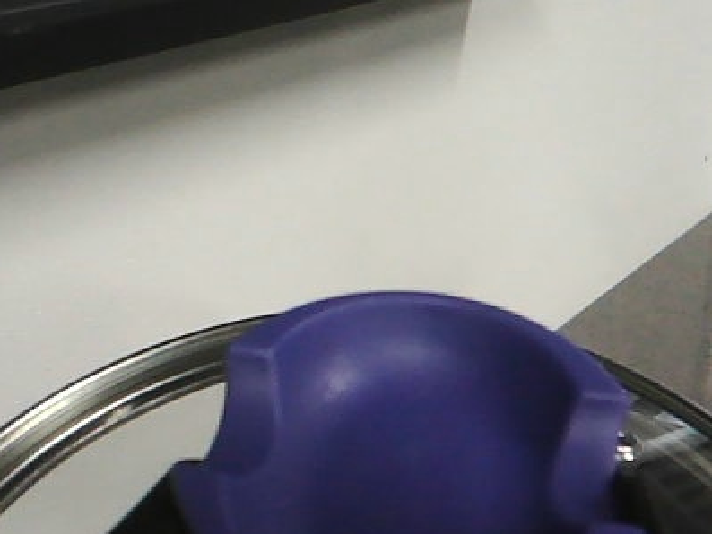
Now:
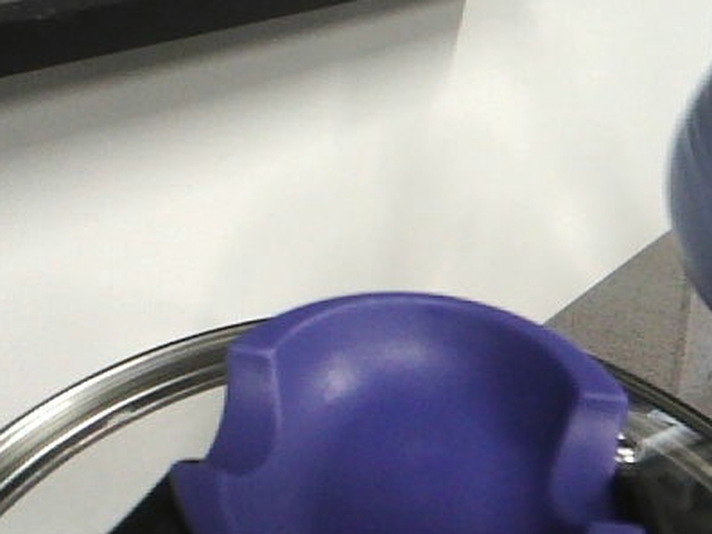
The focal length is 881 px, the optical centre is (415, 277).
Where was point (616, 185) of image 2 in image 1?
[633, 186]
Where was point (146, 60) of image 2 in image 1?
[139, 72]
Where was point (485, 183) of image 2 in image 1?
[496, 188]
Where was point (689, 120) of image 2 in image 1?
moved
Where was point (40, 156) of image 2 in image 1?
[32, 173]
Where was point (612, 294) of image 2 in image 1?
[632, 297]
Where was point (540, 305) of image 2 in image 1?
[558, 310]
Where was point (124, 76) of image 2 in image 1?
[117, 89]
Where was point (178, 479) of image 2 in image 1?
on the gripper
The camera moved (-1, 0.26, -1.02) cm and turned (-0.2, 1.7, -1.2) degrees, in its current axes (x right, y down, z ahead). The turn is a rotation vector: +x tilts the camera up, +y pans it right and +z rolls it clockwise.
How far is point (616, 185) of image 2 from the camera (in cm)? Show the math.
Match in image 1: (633, 186)
Lens distortion: small
With the camera's turn undone = (633, 186) rotated by (0.2, -1.7, 1.2) degrees = (607, 188)
Disparity in x = 607 - 616 = -9 px, too small to triangulate
Depth ~ 75.5 cm
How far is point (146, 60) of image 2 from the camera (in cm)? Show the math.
Match in image 1: (139, 72)
Lens distortion: small
With the camera's turn undone = (139, 72) rotated by (0.2, -1.7, 1.2) degrees = (114, 61)
Disparity in x = 114 - 146 = -32 px
Pixels from centre = 114 - 415 = -301 px
Depth = (focal length * move right - pixels from centre * move ahead) / disparity = (881 * (-1) - (-301) * (-1.02)) / (-32) = (-881 - 307.02) / (-32) = -1188.02 / (-32) = 37.1 cm
